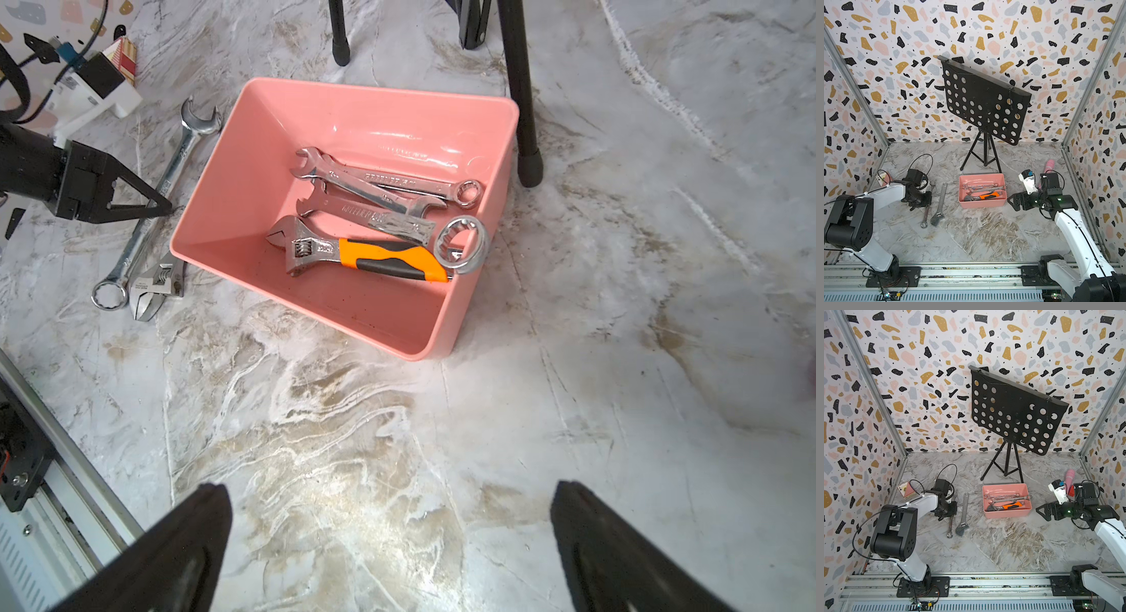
Operator: camera to the orange-handled adjustable wrench at (387, 258) distance pls
a. 28.0cm
b. 127.0cm
c. 59.6cm
d. 13.1cm
Robot: a.
Operator: How long would a straight line from the orange-handled adjustable wrench at (387, 258) to point (614, 582) be?
a. 42.9cm
b. 23.2cm
c. 6.8cm
d. 12.6cm
Robot: b.
Operator: Point (171, 337) or point (379, 110), farther from camera?
a. point (171, 337)
b. point (379, 110)
Robot: a.
